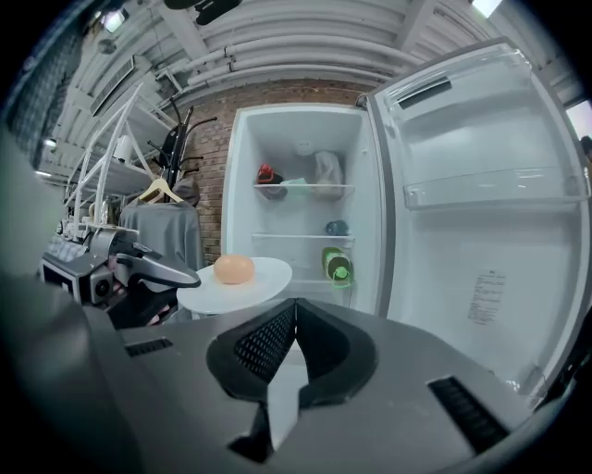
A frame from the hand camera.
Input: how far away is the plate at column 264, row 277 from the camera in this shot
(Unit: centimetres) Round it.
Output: That's 19 centimetres.
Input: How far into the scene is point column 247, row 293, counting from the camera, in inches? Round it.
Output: Close to 6 inches.
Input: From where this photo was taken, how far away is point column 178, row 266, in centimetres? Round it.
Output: I'd say 14 centimetres.
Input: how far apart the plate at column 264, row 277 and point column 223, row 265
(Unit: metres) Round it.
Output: I get 0.06 metres.
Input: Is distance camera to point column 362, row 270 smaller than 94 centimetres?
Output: Yes
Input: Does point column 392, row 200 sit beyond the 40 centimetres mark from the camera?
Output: No
